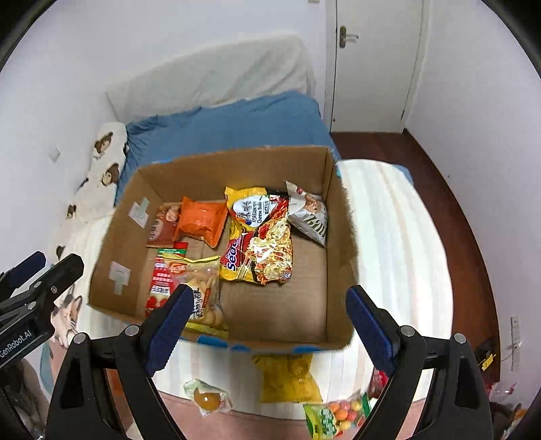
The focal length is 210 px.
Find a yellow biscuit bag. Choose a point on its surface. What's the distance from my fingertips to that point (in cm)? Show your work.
Where the fingertips would meet: pixel (269, 288), depth: about 12.9 cm
Yellow biscuit bag: pixel (258, 256), depth: about 27.8 cm
Forward = object depth - fingertip depth = 27.8 - 12.9 = 14.9 cm
Right of the fingertips: about -1.4 cm
Down from the fingertips: about -0.3 cm
Total distance = sqrt(forward^2 + right^2 + down^2) = sqrt(14.9^2 + (-1.4)^2 + (-0.3)^2) = 15.0 cm
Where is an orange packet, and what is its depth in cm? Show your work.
Position in the image: (202, 220)
Edges: (198, 239), (205, 202)
Apparent size = sqrt((205 - 198)^2 + (239 - 202)^2) = 38 px
Actual size: about 6.1 cm
Distance = focal length * actual size / apparent size = 210 * 6.1 / 38 = 33.7 cm
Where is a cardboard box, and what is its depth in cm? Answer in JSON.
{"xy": [301, 315], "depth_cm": 26.4}
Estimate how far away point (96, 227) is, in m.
0.36
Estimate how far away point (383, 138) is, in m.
1.37
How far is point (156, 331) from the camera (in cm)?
6.8
